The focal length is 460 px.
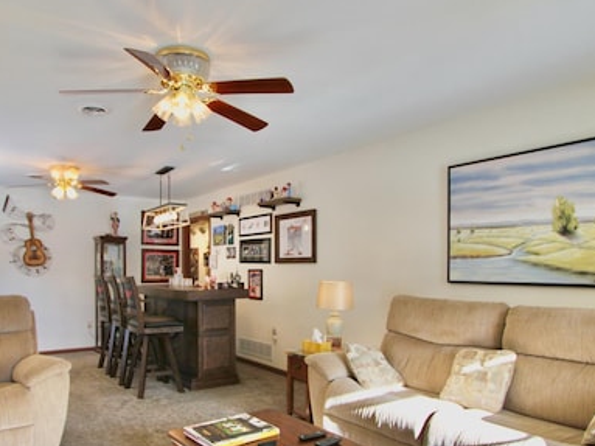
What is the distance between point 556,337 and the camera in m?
2.75

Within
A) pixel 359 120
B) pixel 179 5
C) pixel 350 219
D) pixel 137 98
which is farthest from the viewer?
pixel 350 219

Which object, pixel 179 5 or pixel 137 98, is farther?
pixel 137 98

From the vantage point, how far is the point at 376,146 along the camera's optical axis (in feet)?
14.2

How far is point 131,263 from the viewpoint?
7129 millimetres

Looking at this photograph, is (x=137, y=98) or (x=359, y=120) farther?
(x=359, y=120)

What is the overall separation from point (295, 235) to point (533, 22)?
3229 millimetres

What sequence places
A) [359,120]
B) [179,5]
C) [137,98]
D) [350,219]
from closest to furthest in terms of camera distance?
1. [179,5]
2. [137,98]
3. [359,120]
4. [350,219]

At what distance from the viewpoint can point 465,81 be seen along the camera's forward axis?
9.72 feet

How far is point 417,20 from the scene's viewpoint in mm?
2230

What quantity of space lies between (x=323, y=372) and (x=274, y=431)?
1015 millimetres

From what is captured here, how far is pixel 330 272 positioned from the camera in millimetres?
4715

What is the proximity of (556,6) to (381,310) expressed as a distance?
2647mm

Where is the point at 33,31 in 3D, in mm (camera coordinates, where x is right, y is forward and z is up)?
(-1256, 2139, 897)

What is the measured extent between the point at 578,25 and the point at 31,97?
3.11 meters

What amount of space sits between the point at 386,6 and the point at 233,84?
0.76 meters

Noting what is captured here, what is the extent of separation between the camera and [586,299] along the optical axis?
297 cm

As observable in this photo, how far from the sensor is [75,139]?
153 inches

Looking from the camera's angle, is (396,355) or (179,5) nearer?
(179,5)

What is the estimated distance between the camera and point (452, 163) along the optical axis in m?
3.71

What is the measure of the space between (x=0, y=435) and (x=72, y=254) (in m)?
4.46

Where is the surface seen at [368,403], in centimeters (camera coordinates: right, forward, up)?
(43, 277, -112)

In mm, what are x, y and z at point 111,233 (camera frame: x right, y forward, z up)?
(-2938, 6912, -184)
